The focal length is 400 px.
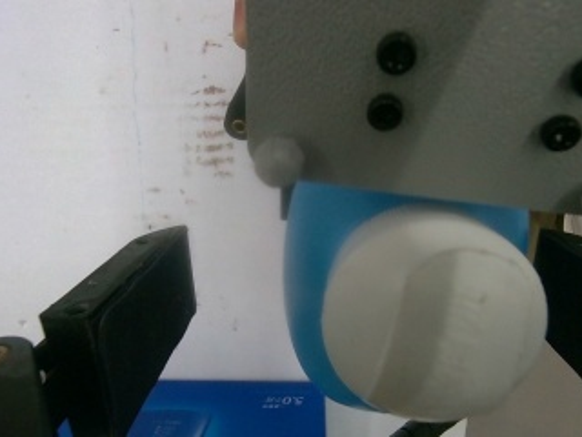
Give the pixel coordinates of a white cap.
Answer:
[433, 315]

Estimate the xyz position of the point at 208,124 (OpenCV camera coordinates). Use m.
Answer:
(-0.066, -0.076, 0.325)

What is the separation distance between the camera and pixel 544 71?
51 millimetres

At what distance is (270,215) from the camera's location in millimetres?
336

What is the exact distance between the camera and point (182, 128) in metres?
0.327

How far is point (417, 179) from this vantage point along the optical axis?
0.063 metres

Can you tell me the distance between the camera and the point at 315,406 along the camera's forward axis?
329 mm

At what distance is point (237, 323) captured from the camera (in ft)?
1.174

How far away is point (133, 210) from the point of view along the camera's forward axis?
343 millimetres

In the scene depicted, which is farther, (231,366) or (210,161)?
(231,366)

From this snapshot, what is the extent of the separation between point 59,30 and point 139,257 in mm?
318

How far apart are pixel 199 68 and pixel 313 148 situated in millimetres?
285

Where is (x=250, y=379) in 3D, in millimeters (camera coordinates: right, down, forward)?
(-37, 149, 369)

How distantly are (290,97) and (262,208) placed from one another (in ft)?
0.912

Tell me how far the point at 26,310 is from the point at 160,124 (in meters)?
0.208

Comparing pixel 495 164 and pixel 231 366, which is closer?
pixel 495 164

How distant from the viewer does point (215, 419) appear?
32.0 cm

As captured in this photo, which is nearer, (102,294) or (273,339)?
(102,294)
